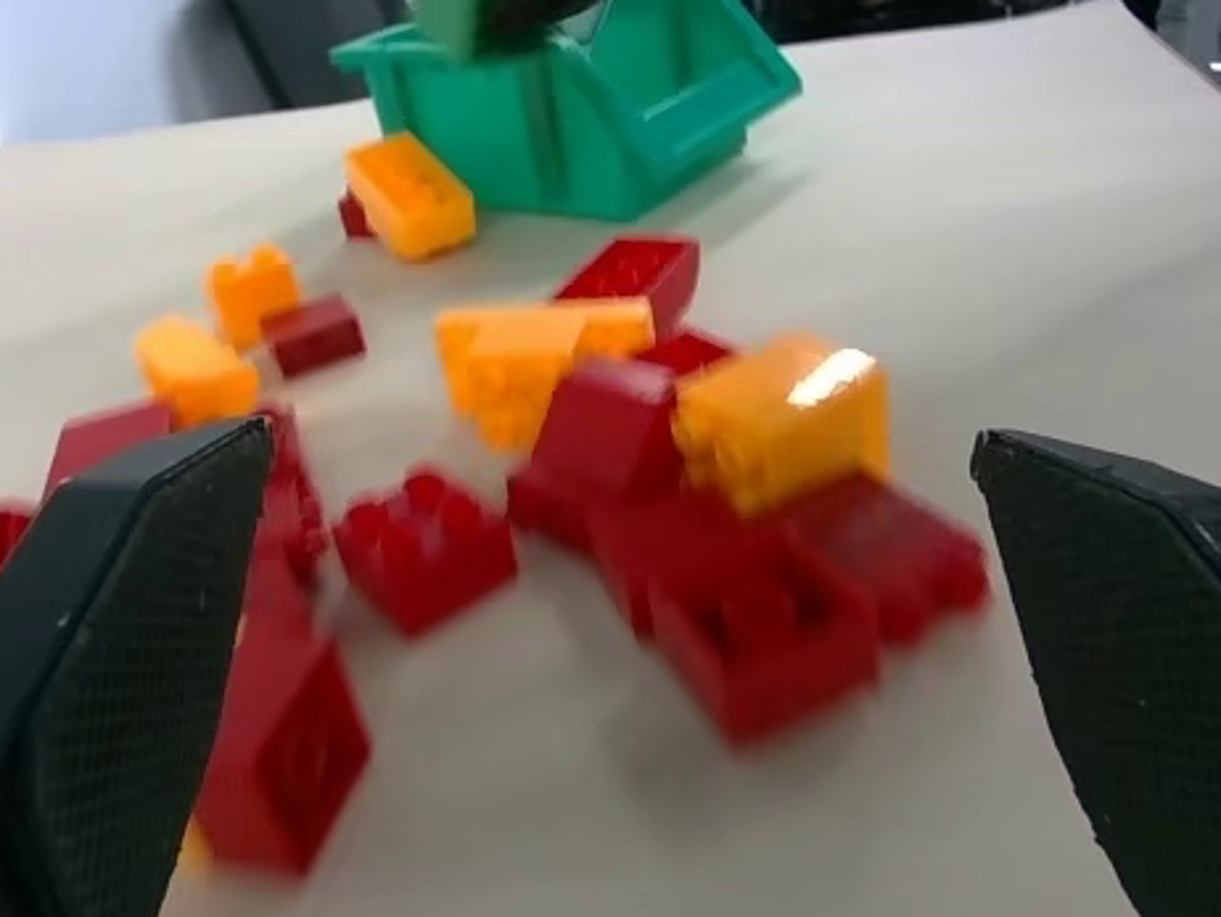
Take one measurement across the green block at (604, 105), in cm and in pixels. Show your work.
Real size ≈ 17.2 cm
Opposite edges: (425, 140), (791, 70)
Size in the image = √((791 − 425)² + (140 − 70)²) = 373 px
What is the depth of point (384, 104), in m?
0.494
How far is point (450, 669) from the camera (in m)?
0.225
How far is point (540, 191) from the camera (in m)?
0.471
